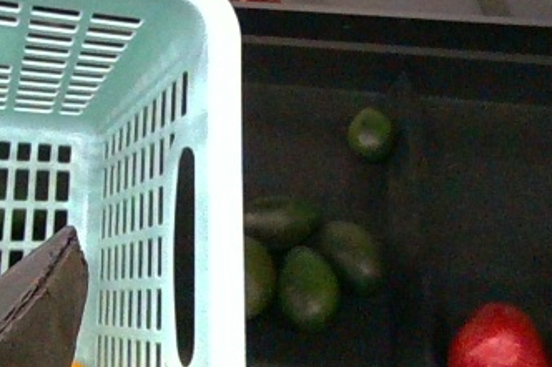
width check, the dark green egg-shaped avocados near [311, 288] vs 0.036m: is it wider Yes
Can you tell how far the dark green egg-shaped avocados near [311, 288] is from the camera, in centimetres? 62.8cm
